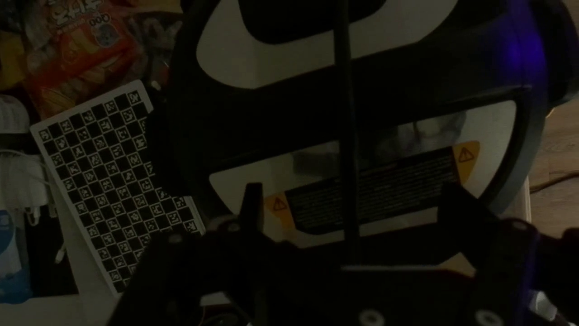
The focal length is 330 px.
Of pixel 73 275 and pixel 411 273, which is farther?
pixel 73 275

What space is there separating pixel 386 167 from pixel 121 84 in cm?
41.3

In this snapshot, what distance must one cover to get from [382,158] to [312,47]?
0.083 metres

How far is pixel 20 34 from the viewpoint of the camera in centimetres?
51.7

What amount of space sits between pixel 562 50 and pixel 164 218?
1.606 feet

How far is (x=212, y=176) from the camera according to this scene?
236mm

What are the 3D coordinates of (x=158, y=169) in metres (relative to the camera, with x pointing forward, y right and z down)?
(0.277, -0.111, 0.005)

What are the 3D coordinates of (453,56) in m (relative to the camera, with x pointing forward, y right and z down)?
(0.194, 0.094, -0.063)

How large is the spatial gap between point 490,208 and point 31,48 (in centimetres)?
63.7

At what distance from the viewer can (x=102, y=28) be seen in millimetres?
466

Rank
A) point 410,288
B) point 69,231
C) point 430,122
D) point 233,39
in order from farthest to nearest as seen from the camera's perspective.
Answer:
point 69,231 > point 233,39 > point 430,122 > point 410,288

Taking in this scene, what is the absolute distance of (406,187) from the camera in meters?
0.211

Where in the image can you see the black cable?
(346,113)

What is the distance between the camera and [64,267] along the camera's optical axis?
555 millimetres

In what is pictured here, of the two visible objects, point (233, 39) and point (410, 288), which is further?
point (233, 39)

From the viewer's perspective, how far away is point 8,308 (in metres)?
0.585

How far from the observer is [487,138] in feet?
0.669

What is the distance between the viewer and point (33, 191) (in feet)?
1.691
